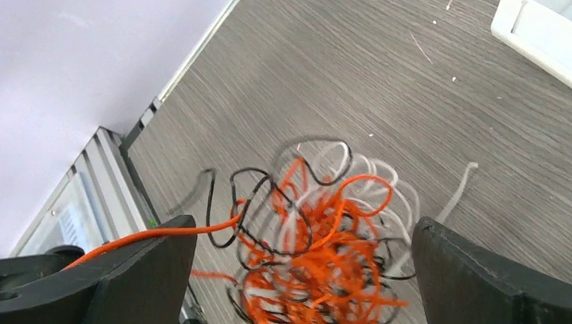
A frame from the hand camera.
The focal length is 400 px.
Q: Please report the distance between the lens and pixel 95,101. I need it in millimeters.
A: 571
Q: Distance between pixel 95,101 and pixel 381,310 please
I need it in millimeters.
A: 485
Q: If I drew a straight line from pixel 548,231 to pixel 336,18, how long would it be? I need it in millimeters.
A: 258
Q: i need the depth for pixel 336,18
I need it in millimeters.
A: 380
Q: Is pixel 381,310 further back in the scene than pixel 252,171? Write 1 for yes and 0 for no.
A: 0
